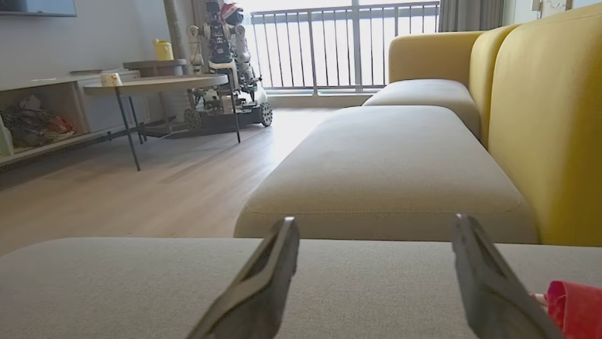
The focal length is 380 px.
> Find the distance between the spot at pixel (432,44) and the camera.
Approximately 7.9 ft
> What depth does the camera see the spot at pixel (476,209) at?
Approximately 2.0 ft
> I'd like to know how much farther the spot at pixel (115,162) is than the spot at pixel (151,338) from where the camera is.
Approximately 6.7 ft
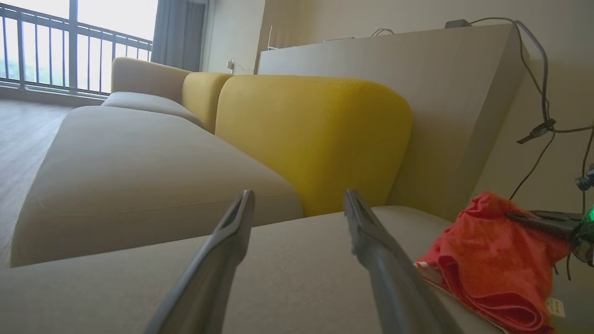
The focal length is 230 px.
> Find the distance between the spot at pixel (223,81) and the camera.
Approximately 4.5 ft
> What depth does the camera see the spot at pixel (262,24) at?
Approximately 4.9 ft
> I'd like to know how much farther the spot at pixel (157,35) is than the spot at pixel (542,281) from where the camera is.
Approximately 7.2 ft
